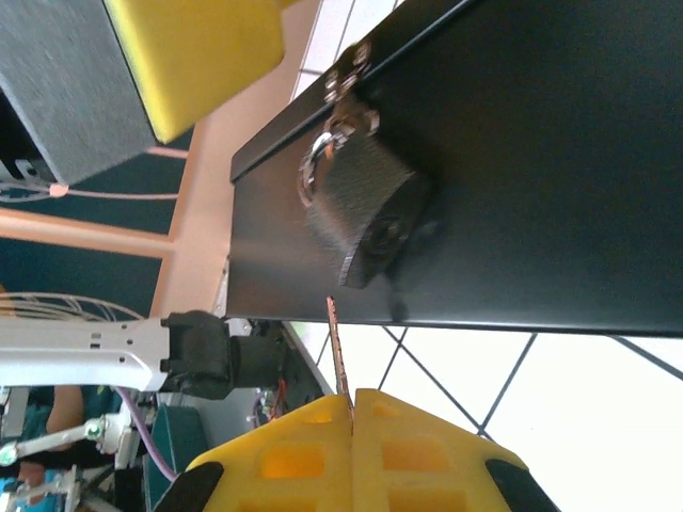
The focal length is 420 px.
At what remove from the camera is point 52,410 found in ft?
3.703

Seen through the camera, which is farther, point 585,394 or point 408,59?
point 585,394

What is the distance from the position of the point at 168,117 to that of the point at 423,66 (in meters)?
0.065

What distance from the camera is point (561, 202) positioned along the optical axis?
7.5 cm

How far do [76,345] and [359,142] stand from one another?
388 mm

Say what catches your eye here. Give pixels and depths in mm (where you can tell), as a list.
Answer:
- key [338,346]
- black box [534,160]: 80 mm
- padlock [363,208]: 106 mm

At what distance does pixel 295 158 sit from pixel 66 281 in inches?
26.68

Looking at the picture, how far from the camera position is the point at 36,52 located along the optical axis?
0.088 metres

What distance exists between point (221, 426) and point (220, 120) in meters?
0.482

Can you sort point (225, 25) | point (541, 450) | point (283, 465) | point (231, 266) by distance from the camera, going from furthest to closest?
point (541, 450)
point (231, 266)
point (225, 25)
point (283, 465)

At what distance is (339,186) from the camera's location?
0.115m

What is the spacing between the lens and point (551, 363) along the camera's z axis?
0.807 feet

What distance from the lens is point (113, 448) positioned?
1.180 metres

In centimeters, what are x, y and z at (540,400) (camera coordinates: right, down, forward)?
(11.8, 8.3, 24.8)

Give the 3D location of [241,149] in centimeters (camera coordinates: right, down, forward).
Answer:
(-5.1, -5.7, 21.7)

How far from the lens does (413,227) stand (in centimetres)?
10.7

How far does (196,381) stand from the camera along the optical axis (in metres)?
0.440

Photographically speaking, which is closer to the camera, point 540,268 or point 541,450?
point 540,268
